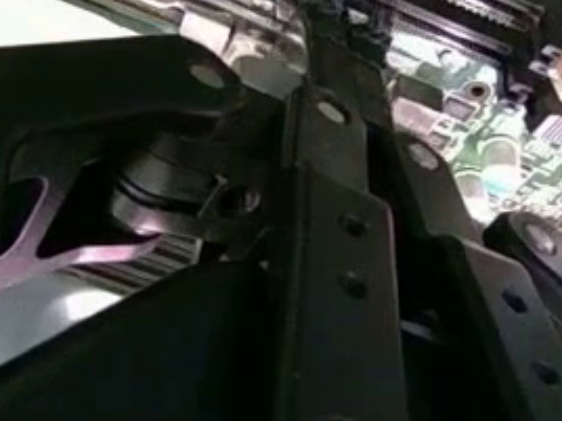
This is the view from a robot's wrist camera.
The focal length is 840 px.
<question>Can you tell if the point at column 30, row 403 is more than 100 mm away from the camera? (yes/no)</question>
<answer>No</answer>
<question>depth of the point at column 40, row 28
A rough figure will do.</question>
<answer>161 mm</answer>
<question>Let me know the depth of the point at column 219, row 34. A rough figure will do.</question>
<answer>157 mm</answer>
<question>Which is more close to camera, the point at column 430, row 28 or the point at column 300, row 103?</question>
<answer>The point at column 300, row 103</answer>
<question>Is the gap between the camera and the point at column 441, row 342 smaller than 57 mm? (yes/no)</question>
<answer>No</answer>
<question>Estimate the camera's range to the point at column 154, row 373. A rough figure will do.</question>
<answer>73 mm</answer>
